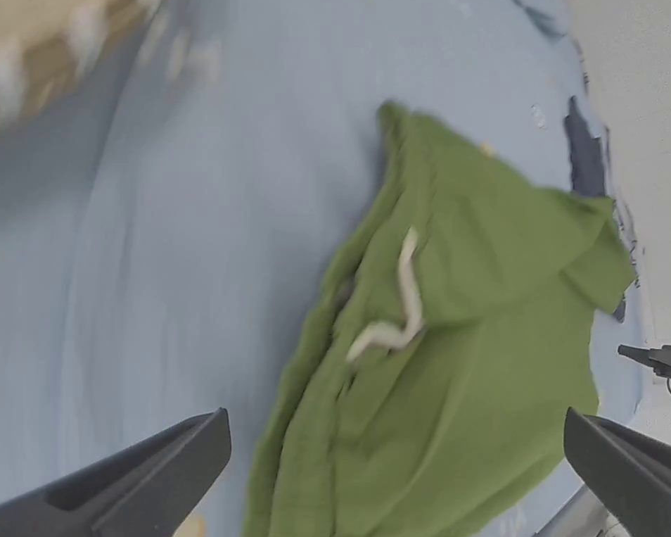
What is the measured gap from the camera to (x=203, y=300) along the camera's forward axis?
0.586 ft

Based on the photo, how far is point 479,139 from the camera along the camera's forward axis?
36.7 cm

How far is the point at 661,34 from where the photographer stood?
0.683 m

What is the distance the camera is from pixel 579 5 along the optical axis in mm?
914

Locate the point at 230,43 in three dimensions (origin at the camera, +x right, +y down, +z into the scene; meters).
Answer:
(-0.069, -0.136, 0.201)

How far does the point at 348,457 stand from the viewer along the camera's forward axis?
0.599ft

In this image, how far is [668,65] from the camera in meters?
0.678

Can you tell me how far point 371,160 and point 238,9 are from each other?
140 millimetres

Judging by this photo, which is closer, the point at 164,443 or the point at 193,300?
the point at 164,443

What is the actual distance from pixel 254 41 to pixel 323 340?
190 mm

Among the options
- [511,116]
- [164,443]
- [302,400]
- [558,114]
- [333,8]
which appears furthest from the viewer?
[558,114]

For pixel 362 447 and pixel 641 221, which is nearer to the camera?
pixel 362 447

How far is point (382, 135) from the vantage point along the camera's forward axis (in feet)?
0.889

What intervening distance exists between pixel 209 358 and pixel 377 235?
10.6cm

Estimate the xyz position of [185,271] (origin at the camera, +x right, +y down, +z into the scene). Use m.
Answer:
(-0.073, 0.002, 0.175)

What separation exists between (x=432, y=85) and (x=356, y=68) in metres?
0.103

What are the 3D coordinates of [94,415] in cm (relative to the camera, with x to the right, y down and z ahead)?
(-10.4, 6.3, 14.0)

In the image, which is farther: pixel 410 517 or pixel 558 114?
pixel 558 114

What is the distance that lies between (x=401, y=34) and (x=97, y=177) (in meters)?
0.299

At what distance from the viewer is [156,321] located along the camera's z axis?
0.536 ft

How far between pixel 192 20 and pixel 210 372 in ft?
0.647

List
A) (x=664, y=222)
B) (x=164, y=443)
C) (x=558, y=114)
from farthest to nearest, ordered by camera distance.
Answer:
1. (x=664, y=222)
2. (x=558, y=114)
3. (x=164, y=443)

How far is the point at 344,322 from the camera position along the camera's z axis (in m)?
0.179
